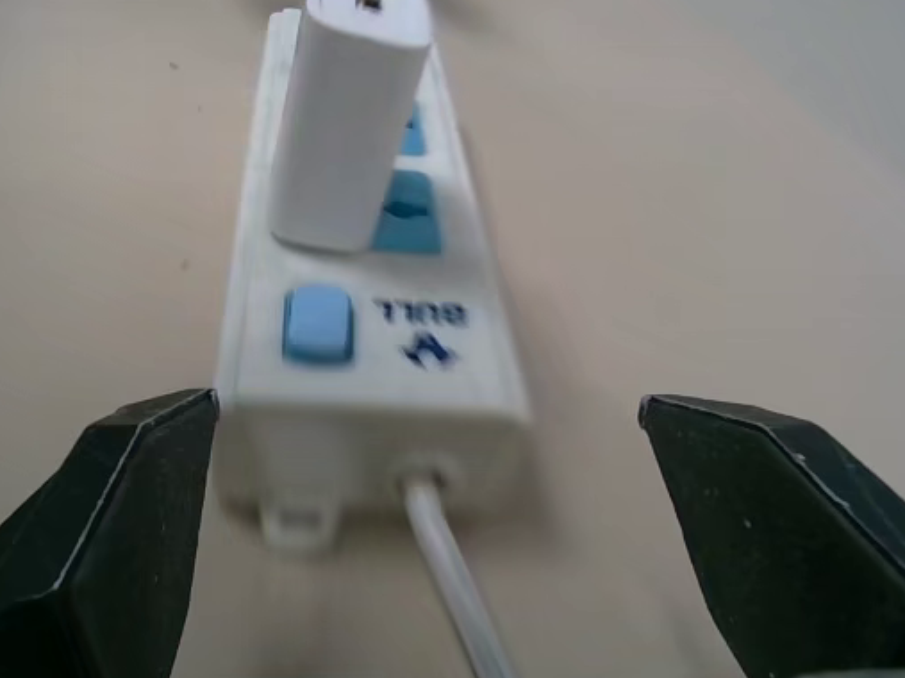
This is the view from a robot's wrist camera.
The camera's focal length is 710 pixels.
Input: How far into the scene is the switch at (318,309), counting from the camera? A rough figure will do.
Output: 13 cm
